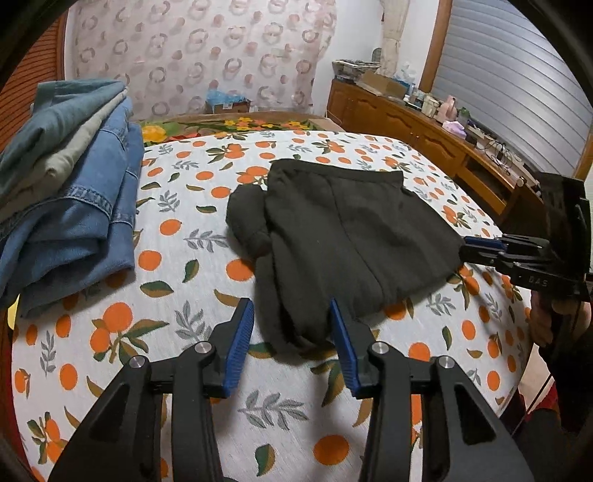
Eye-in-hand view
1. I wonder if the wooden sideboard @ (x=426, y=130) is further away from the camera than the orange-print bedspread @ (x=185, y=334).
yep
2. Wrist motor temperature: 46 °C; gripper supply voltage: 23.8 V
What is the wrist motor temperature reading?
46 °C
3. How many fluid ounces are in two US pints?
32 fluid ounces
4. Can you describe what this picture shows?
A dark garment lies on a bed covered with an orange-fruit print sheet, with a pile of folded denim on the left, gripper fingers in front and a wooden cabinet along the wall behind.
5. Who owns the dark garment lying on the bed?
I can't tell from the photo.
